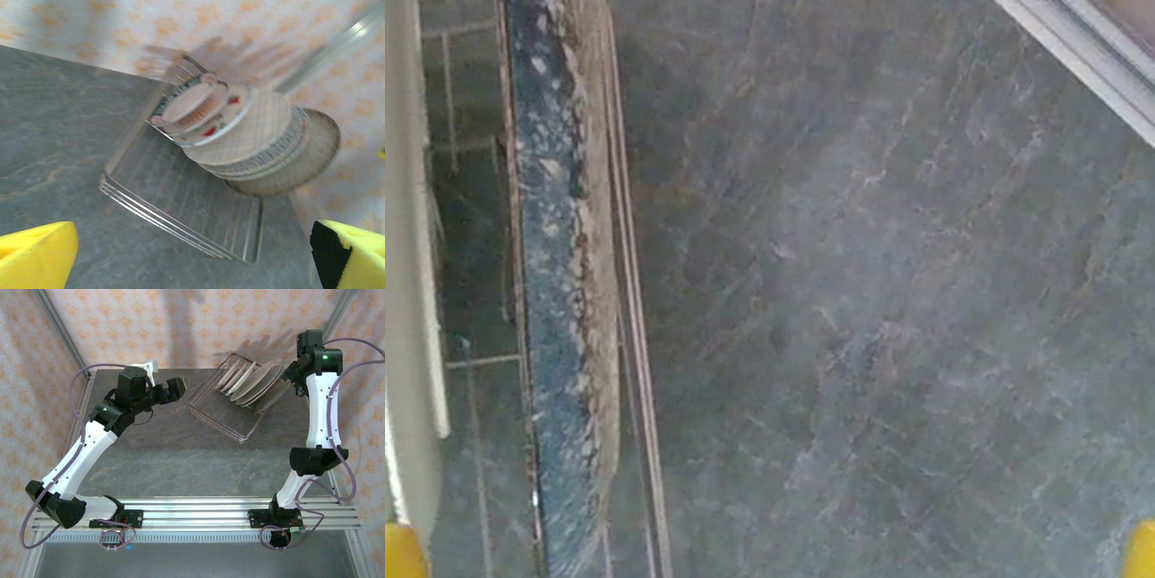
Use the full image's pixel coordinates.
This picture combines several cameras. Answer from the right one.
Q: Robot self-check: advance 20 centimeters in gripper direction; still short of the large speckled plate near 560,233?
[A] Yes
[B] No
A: B
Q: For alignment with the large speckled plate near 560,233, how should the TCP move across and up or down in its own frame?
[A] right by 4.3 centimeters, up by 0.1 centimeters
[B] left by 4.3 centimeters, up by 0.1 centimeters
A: B
